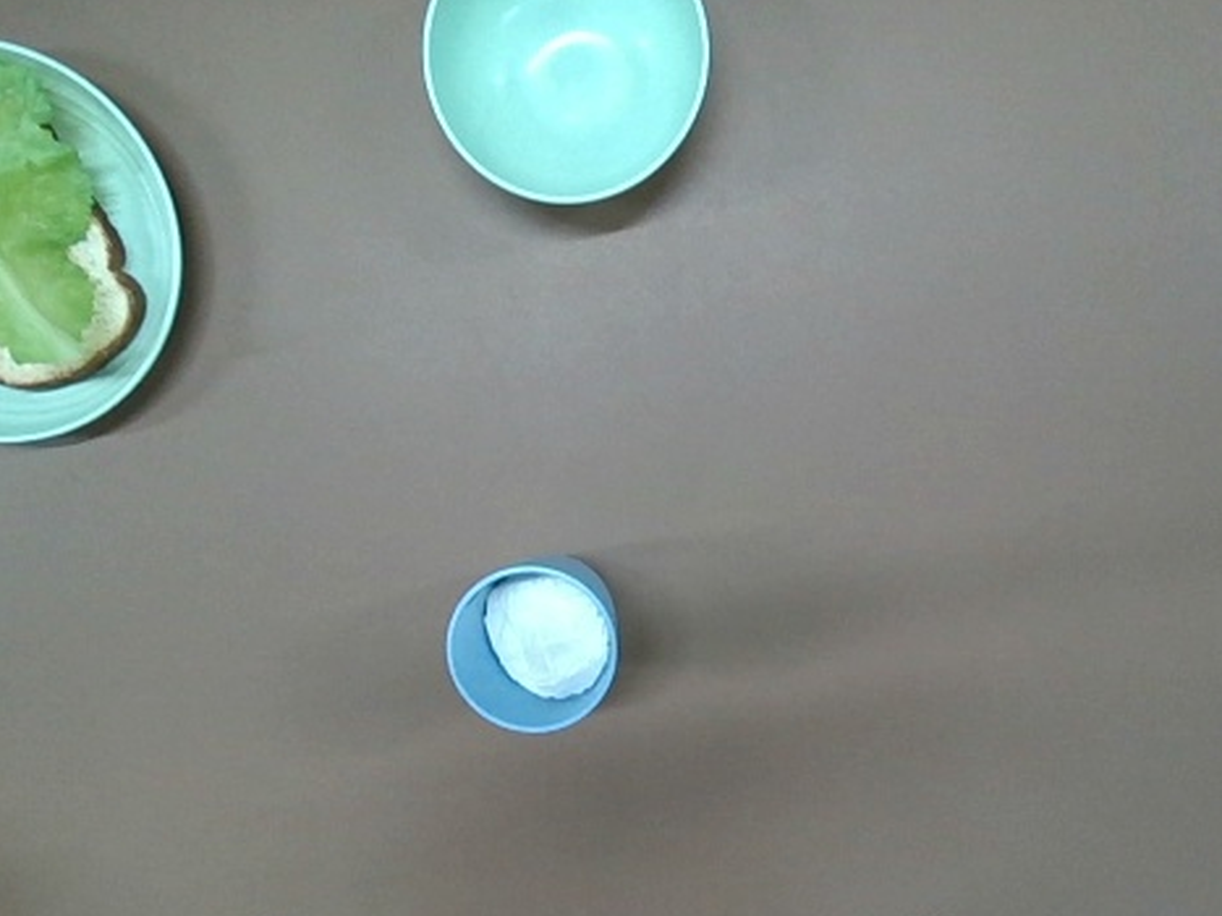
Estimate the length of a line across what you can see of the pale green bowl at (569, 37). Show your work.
Actual size ≈ 13.4 cm
Edges: (425, 62), (707, 62)
Size in pixels = 707 - 425 = 282 px
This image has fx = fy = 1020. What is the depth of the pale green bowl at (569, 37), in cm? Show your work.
Distance from the camera = focal length · actual size / size in pixels = 1020 · 13.4 / 282 = 48.5 cm
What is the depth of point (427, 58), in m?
0.474
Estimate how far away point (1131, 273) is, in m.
0.533
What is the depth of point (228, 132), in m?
0.521
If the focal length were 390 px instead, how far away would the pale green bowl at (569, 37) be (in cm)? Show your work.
Distance from the camera = focal length · actual size / size in pixels = 390 · 13.4 / 282 = 18.5 cm
